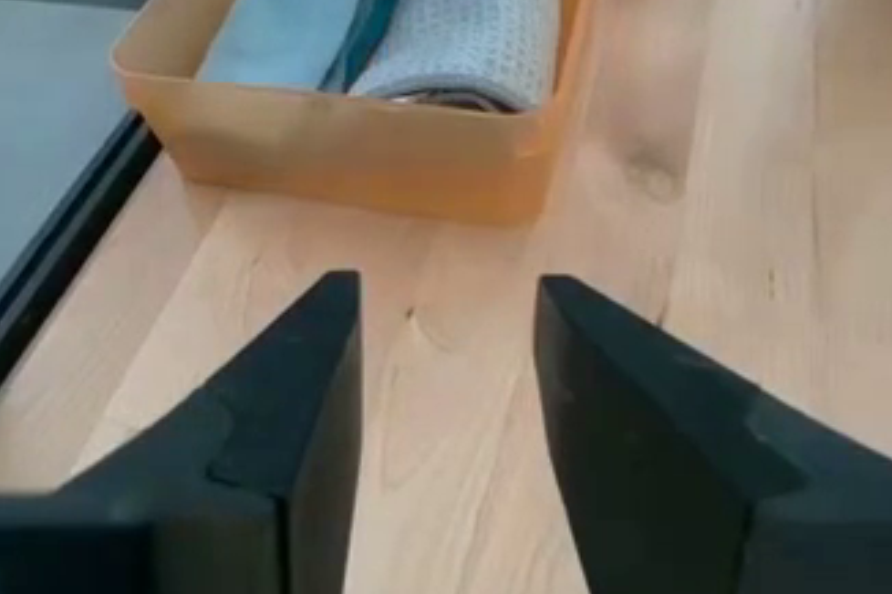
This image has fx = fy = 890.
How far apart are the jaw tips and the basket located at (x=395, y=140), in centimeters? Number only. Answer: 22.8
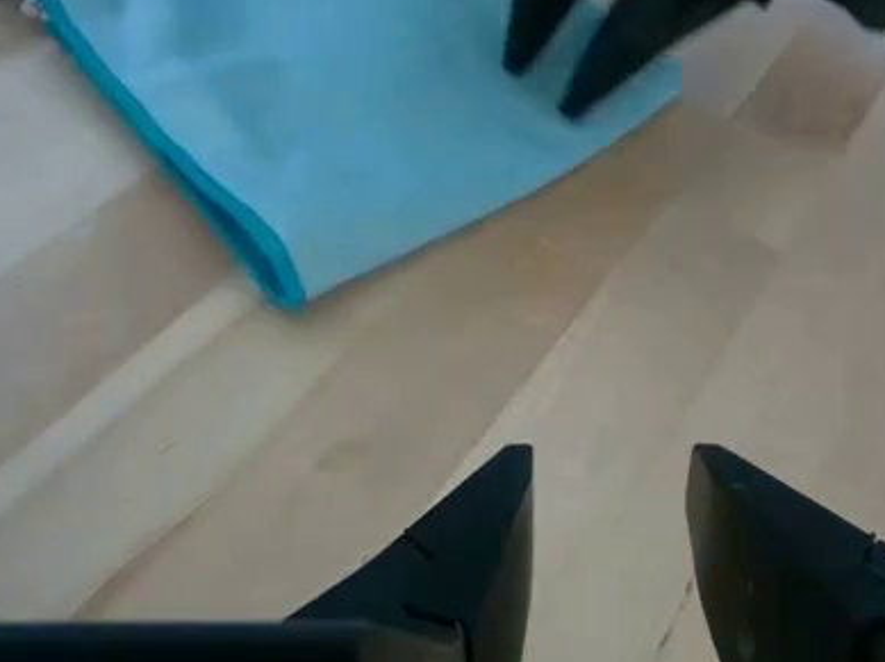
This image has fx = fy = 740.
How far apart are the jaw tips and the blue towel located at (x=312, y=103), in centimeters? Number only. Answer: 20.8
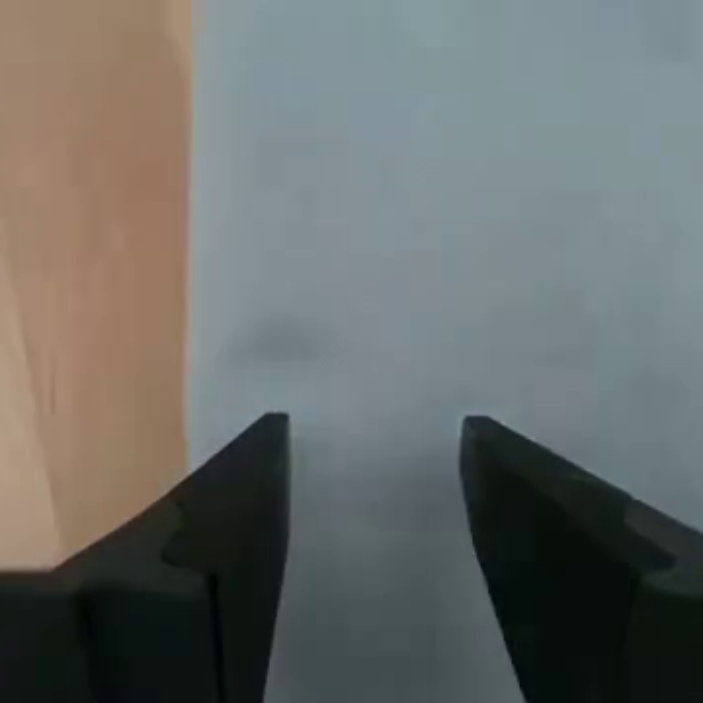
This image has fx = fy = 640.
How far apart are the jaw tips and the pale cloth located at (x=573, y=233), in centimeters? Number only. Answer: 5.9
